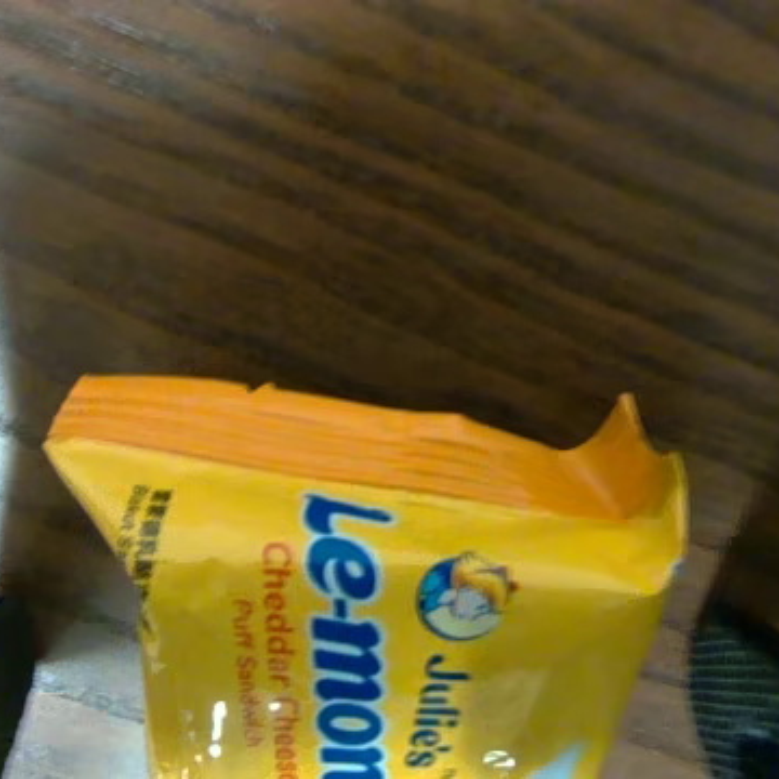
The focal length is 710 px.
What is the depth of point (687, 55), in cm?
6.7
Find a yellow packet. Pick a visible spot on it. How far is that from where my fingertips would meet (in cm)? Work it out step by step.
Where the fingertips would meet: at (348, 639), depth ~ 9.5 cm
Yellow packet: at (401, 565), depth ~ 6.5 cm
Forward = object depth - fingertip depth = 6.5 - 9.5 = -3.0 cm
Right of the fingertips ~ 0.5 cm
Down from the fingertips ~ -1.7 cm
Distance = sqrt(forward**2 + right**2 + down**2) = sqrt((-3.0)**2 + 0.5**2 + (-1.7)**2) = 3.5 cm
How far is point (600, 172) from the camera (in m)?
0.071
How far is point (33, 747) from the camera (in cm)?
10.6
